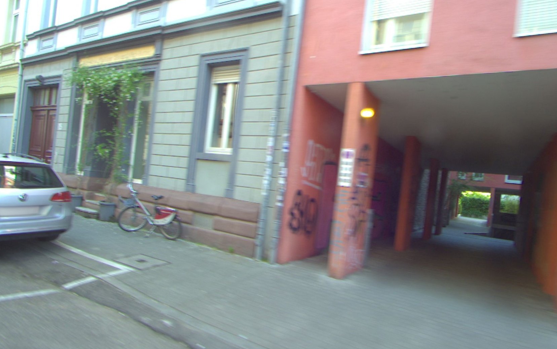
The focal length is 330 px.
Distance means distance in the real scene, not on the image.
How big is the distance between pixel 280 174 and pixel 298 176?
1.10ft

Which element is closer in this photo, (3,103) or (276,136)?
(276,136)

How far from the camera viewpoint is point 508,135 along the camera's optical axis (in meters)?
7.34

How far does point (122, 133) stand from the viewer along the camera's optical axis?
894 centimetres

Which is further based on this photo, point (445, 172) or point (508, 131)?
point (445, 172)

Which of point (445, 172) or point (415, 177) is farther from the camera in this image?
point (445, 172)

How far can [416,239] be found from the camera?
485 inches

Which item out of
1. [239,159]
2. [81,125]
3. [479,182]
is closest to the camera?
[239,159]

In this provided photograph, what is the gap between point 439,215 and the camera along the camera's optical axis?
48.7ft

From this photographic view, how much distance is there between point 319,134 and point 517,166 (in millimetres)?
9367

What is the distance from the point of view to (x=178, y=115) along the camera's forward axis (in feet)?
25.7

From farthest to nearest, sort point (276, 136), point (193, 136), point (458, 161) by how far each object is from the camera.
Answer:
point (458, 161)
point (193, 136)
point (276, 136)

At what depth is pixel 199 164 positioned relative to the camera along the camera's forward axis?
24.1ft

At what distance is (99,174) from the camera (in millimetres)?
9907

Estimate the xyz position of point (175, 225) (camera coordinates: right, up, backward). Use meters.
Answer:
(-2.23, -1.07, -7.34)

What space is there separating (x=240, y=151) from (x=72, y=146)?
6723 mm

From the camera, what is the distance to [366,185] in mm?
5929

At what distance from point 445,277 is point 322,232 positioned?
2.55 m

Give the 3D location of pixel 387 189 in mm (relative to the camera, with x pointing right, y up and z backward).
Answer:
(3601, -476, -10763)

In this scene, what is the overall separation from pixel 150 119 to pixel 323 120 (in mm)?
5336

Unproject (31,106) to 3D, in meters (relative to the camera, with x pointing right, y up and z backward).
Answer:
(-8.79, 2.29, -12.54)

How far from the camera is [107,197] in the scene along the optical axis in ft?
29.1

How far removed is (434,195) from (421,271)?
667 centimetres
